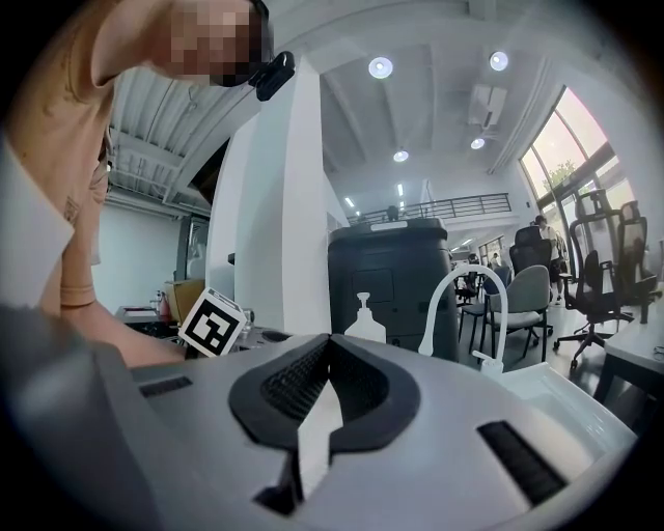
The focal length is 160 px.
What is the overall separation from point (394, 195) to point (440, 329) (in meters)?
5.924

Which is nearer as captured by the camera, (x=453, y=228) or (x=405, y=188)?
(x=453, y=228)

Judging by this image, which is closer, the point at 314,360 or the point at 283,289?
the point at 314,360

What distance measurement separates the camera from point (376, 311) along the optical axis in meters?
0.558

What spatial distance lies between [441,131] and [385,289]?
18.889ft

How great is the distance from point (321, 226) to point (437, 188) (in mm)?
5856

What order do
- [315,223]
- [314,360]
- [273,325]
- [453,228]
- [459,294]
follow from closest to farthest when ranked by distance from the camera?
[314,360], [273,325], [315,223], [459,294], [453,228]

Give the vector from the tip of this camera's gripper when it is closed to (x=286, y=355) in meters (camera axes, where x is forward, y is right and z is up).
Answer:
(-0.032, -0.017, 0.003)

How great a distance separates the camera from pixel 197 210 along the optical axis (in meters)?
2.392

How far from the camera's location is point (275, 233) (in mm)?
377

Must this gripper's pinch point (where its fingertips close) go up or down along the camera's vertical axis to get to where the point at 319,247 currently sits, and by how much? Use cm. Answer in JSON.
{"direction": "up", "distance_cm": 10.0}

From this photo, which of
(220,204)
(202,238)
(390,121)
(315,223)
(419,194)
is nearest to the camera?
(315,223)

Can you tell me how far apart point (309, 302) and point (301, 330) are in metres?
0.084

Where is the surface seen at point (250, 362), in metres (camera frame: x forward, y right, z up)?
(0.065, -0.040, -0.050)

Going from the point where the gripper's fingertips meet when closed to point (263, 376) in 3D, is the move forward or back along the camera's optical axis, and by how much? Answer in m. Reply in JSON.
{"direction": "back", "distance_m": 0.052}

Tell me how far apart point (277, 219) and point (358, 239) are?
31.3cm

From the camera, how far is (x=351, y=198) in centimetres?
566.8

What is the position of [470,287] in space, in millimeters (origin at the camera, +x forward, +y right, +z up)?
(2426, 2684, -519)

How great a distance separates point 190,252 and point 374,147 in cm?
538.2

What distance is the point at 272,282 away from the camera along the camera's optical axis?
0.366m

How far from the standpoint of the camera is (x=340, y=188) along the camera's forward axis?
18.215 ft

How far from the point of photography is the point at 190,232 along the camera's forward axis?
60.01 inches

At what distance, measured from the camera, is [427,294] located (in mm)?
520

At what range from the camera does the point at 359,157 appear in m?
4.578

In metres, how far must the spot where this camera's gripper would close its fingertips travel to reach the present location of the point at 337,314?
0.524

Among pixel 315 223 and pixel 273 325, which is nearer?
pixel 273 325

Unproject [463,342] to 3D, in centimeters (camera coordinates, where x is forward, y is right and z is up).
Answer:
(136.9, 151.6, -94.5)
